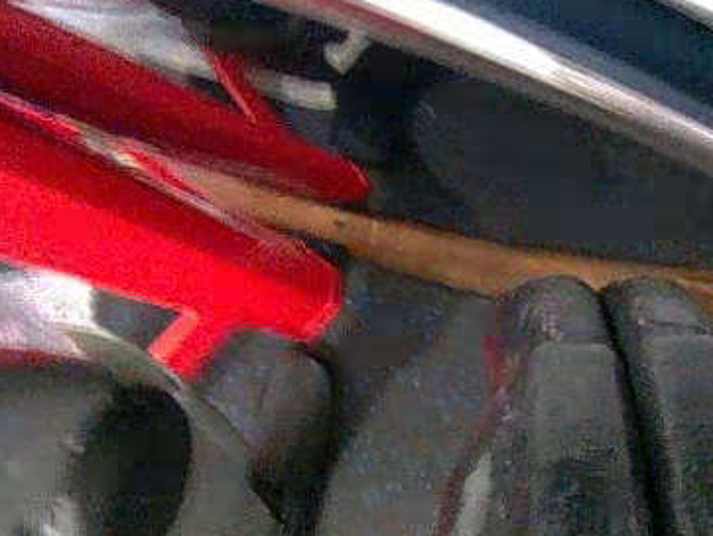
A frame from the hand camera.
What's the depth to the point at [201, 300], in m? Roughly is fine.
0.55 m

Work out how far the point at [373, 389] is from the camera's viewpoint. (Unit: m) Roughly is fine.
0.66 m

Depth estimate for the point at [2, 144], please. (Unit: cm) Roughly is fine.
41 cm

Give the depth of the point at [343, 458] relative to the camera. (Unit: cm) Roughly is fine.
66 cm

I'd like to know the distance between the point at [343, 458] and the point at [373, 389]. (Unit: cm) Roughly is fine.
6 cm

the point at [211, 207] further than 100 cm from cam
no

